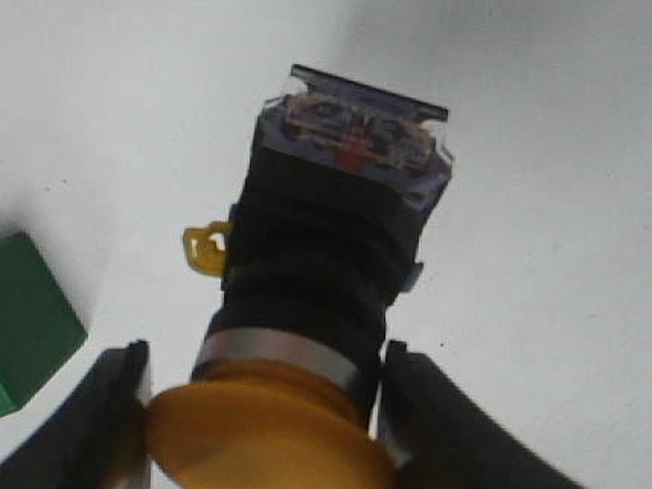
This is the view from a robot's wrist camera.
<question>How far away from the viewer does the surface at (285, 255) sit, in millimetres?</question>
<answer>116 mm.</answer>
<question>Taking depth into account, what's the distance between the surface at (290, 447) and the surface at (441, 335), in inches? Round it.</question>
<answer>6 in.</answer>
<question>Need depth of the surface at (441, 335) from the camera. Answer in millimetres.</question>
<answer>252 mm.</answer>
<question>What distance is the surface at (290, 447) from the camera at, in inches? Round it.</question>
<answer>4 in.</answer>
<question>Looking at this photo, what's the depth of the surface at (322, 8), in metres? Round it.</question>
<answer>0.22 m.</answer>
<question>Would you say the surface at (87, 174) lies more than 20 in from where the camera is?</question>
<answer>No.</answer>
